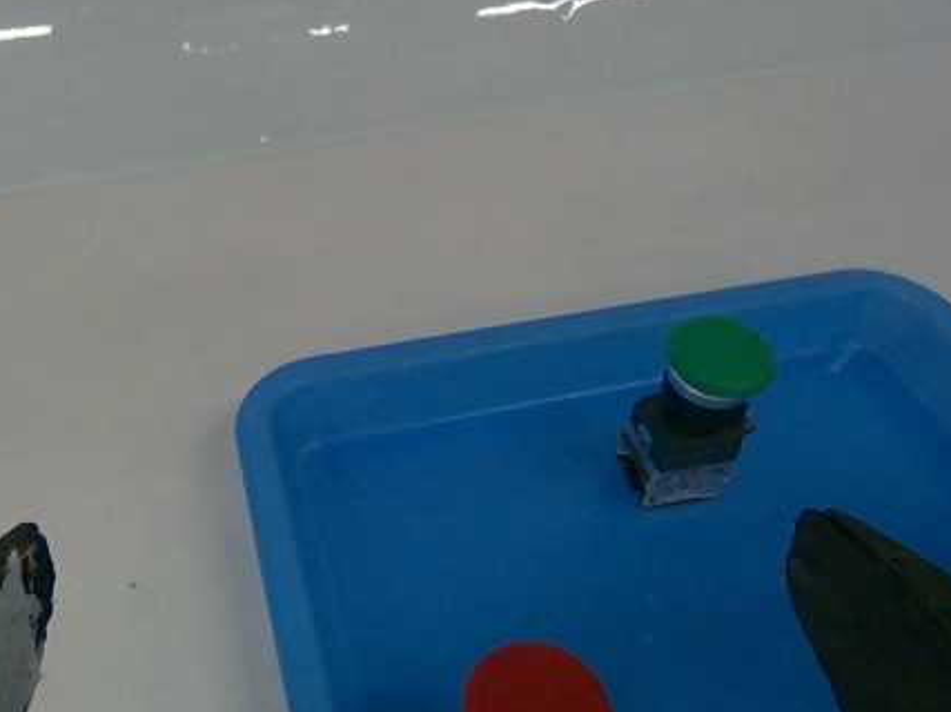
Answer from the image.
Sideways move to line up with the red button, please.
right: 1.5in

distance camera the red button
8.9in

